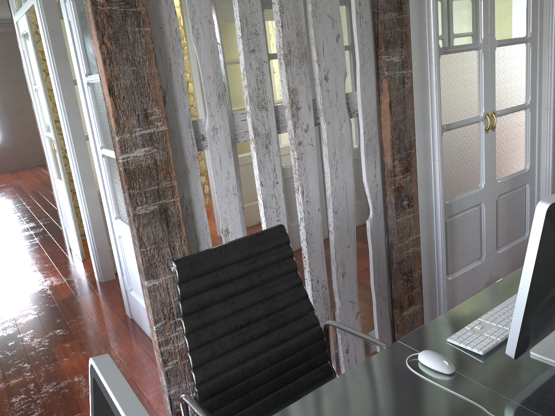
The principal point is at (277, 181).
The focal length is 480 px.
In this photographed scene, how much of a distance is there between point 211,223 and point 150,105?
3526 millimetres

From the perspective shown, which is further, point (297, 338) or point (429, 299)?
point (429, 299)

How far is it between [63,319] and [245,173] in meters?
2.08

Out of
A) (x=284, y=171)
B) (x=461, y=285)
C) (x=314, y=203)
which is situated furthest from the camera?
(x=284, y=171)

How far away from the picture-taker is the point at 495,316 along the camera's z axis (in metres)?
1.47

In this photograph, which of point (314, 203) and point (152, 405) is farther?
point (152, 405)

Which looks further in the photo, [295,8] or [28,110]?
[28,110]

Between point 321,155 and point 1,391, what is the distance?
2.78 metres

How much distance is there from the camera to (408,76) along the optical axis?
233 centimetres

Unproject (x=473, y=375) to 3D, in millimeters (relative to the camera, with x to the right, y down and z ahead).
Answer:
(504, 500, 1233)

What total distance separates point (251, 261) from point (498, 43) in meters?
2.11

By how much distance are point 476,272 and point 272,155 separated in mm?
1731

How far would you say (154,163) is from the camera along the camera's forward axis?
1.66 meters

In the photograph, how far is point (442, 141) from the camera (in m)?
2.64

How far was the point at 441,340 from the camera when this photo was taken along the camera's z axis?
54.9 inches

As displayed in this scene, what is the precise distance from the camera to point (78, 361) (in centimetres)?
284

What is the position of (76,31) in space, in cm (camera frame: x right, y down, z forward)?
(-115, -86, 275)

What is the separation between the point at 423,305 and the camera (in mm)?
2638

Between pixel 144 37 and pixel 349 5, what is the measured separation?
288 cm

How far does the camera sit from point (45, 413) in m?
2.42

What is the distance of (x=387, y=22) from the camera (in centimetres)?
220

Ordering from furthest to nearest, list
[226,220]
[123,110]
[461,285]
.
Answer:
[461,285] > [226,220] > [123,110]

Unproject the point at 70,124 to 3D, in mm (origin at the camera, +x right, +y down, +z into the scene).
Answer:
(-1554, -424, 3608)
